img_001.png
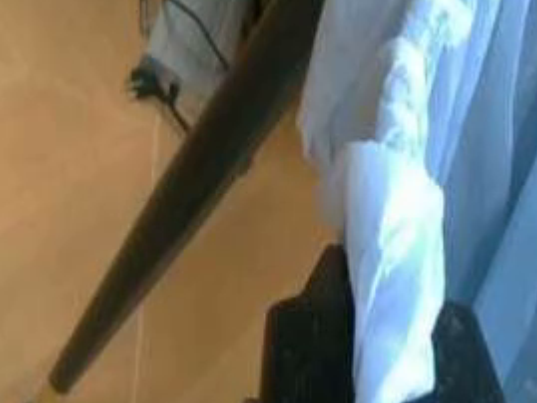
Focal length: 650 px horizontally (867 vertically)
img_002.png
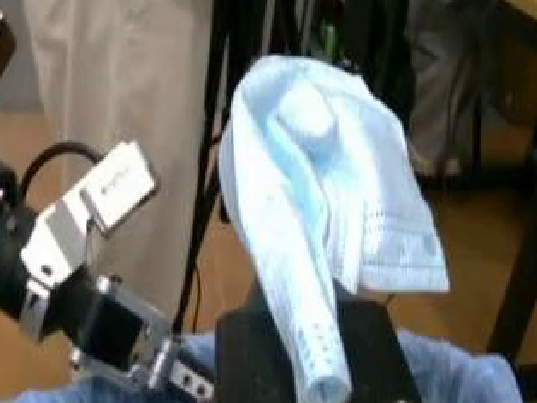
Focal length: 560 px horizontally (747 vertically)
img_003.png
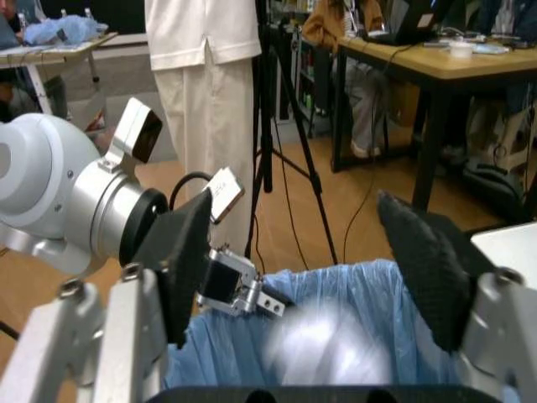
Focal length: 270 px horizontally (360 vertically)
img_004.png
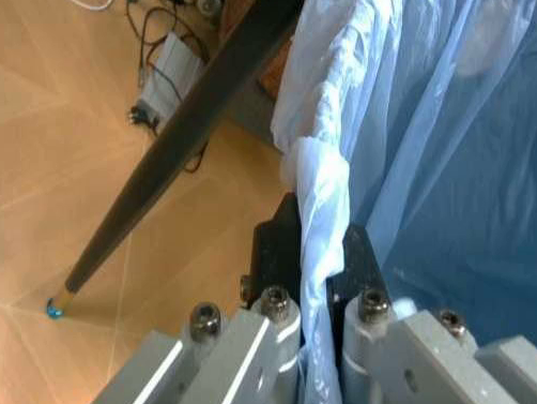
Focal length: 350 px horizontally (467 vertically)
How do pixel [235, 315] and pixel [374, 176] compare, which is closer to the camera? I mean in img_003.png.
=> pixel [235, 315]
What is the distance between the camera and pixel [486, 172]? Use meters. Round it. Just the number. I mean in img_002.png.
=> 2.33
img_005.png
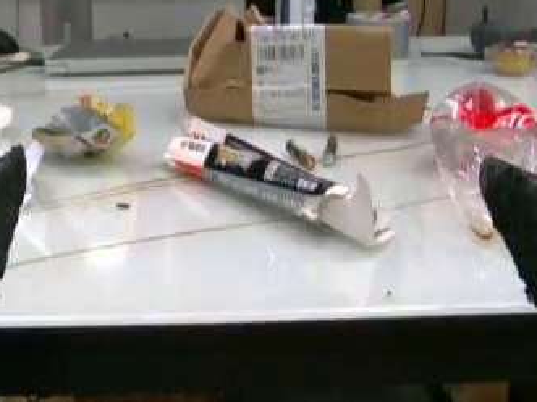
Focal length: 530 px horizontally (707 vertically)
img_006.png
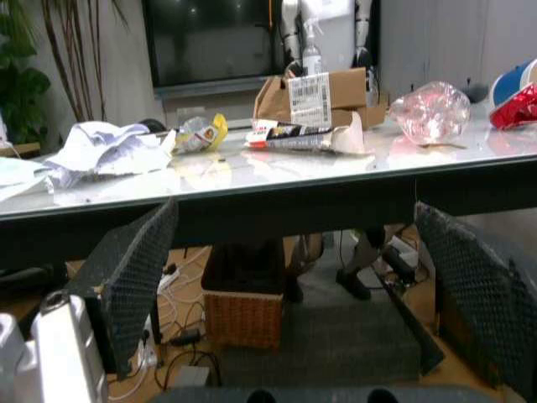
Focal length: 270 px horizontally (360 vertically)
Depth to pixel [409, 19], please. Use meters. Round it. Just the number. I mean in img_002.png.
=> 2.03
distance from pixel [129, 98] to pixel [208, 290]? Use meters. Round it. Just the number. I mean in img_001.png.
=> 0.26
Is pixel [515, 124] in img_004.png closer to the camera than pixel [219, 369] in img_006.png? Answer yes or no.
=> Yes
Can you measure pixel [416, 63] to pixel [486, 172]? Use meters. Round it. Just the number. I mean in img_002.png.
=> 0.54
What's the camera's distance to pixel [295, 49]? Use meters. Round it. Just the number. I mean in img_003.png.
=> 2.68
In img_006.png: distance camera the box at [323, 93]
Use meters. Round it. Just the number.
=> 0.50
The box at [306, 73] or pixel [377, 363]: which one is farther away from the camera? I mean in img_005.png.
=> box at [306, 73]
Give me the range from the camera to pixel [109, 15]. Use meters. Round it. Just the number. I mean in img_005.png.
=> 2.52
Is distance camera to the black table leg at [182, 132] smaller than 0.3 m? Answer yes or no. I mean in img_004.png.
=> No
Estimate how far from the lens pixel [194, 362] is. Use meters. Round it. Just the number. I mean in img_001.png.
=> 0.93
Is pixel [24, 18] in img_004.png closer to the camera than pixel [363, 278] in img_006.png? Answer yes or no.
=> Yes
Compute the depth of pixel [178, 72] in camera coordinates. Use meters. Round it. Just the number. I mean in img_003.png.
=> 0.67
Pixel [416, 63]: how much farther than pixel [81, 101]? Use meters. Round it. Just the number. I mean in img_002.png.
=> 1.31
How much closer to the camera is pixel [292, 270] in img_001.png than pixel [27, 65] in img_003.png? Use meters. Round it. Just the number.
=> 0.63
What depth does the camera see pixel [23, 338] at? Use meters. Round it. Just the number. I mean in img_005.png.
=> 0.27
